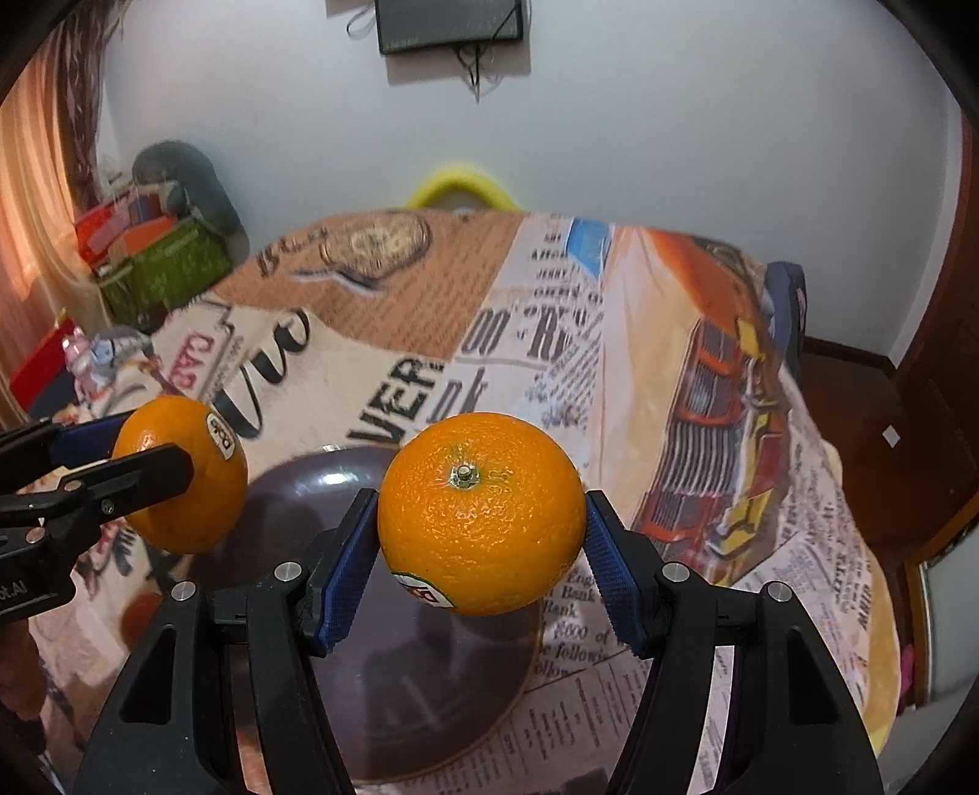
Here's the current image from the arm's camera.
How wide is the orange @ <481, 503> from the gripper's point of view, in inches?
Something like 2.2 in.
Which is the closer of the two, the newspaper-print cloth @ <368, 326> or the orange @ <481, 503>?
Closer: the orange
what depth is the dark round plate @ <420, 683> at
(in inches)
About 5.5 in.
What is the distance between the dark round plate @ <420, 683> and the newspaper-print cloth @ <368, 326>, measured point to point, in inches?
Best guess: 11.4 in.
